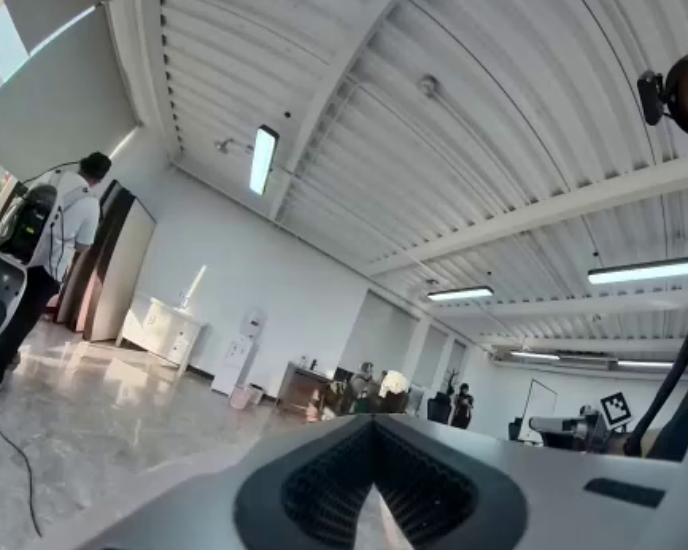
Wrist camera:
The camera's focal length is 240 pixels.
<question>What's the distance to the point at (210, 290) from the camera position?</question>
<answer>approx. 367.6 centimeters</answer>
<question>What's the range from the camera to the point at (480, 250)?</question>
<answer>approx. 283.3 centimeters</answer>
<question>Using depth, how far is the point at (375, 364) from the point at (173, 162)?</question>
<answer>approx. 529.7 centimeters</answer>
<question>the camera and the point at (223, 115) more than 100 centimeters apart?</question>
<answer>yep</answer>
